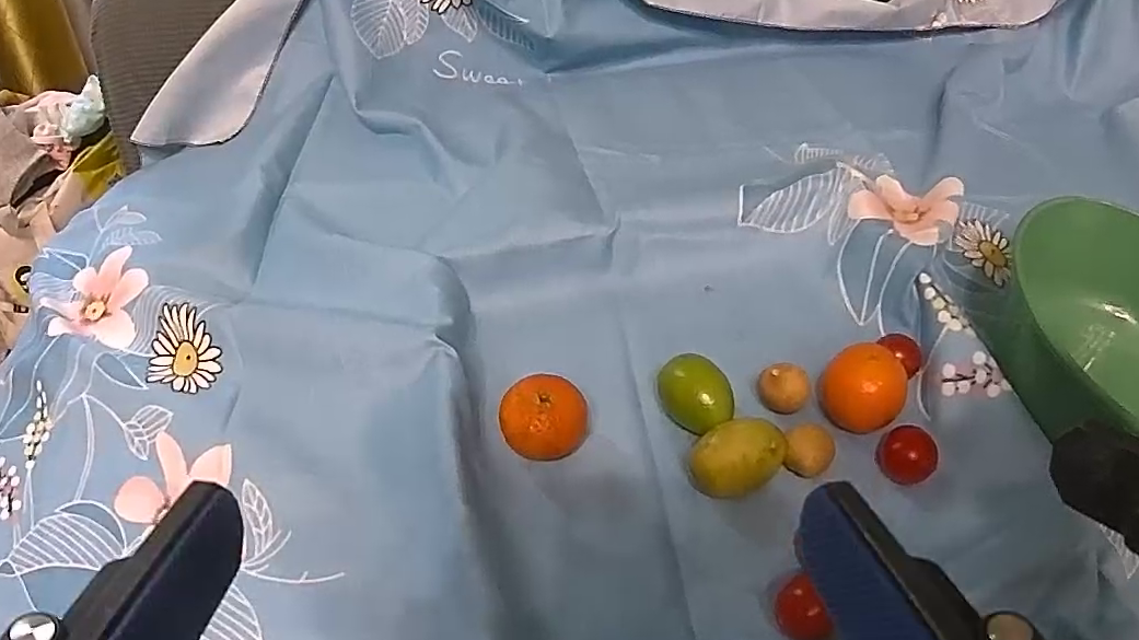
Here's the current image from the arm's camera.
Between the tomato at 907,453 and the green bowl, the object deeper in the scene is the green bowl.
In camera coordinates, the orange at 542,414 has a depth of 30cm.
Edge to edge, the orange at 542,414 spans 4cm.
